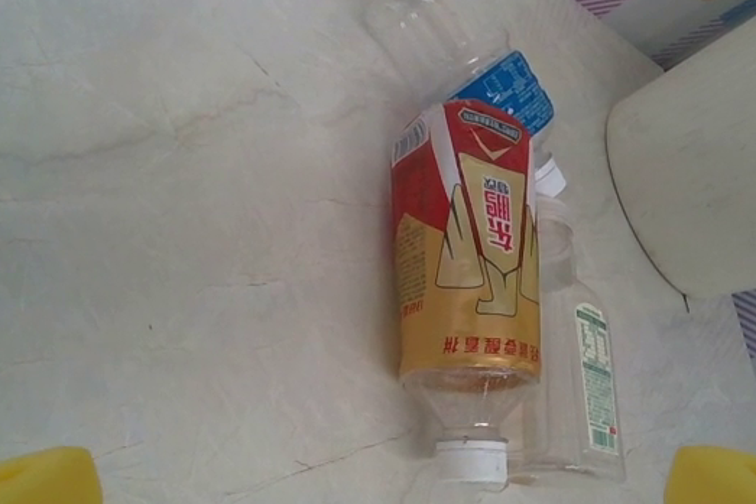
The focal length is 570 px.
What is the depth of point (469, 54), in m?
0.318
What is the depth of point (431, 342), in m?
0.244
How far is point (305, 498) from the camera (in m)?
0.228
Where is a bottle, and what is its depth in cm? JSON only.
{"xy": [564, 428], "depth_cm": 26.3}
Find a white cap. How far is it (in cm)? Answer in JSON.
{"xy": [464, 459], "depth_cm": 23.7}
